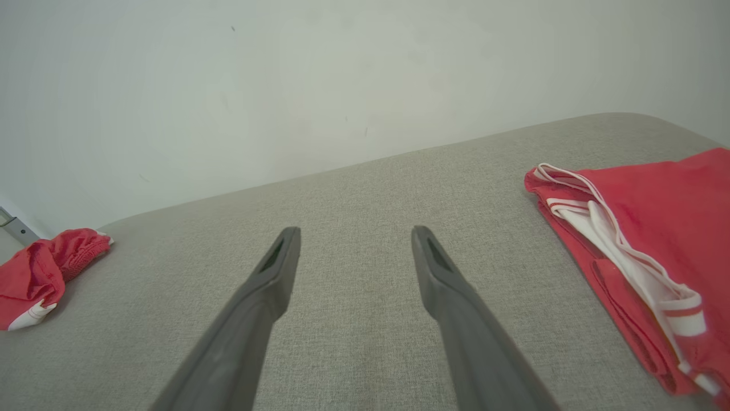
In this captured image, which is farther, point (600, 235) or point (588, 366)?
point (600, 235)

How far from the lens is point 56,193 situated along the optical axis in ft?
2.38

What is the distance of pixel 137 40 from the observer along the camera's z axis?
501mm

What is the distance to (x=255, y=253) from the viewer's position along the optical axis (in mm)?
294

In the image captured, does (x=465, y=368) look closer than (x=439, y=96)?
Yes

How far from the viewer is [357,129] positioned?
565mm

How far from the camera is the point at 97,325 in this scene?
27.1 cm

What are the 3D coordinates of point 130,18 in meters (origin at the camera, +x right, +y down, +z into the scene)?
(-0.419, -0.334, 0.483)

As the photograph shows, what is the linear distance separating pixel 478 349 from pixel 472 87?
0.53m

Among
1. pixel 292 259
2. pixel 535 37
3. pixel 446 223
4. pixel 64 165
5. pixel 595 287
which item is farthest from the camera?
pixel 64 165

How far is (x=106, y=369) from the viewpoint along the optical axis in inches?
8.95

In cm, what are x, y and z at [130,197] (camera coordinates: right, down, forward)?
(-60.1, -1.7, 71.0)

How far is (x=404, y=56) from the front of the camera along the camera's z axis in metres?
0.48

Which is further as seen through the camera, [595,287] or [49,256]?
[49,256]

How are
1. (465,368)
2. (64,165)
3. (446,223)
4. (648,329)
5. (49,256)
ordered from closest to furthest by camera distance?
(465,368), (648,329), (446,223), (49,256), (64,165)

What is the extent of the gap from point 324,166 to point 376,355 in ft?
1.58

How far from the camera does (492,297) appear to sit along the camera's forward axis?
192 millimetres

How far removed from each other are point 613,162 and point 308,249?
321 millimetres

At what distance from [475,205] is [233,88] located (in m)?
0.50

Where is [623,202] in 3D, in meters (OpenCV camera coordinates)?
(0.184, -0.001, 0.193)

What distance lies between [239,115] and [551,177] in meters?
0.55

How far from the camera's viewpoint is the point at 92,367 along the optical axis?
234mm

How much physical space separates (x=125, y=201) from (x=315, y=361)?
0.80 metres
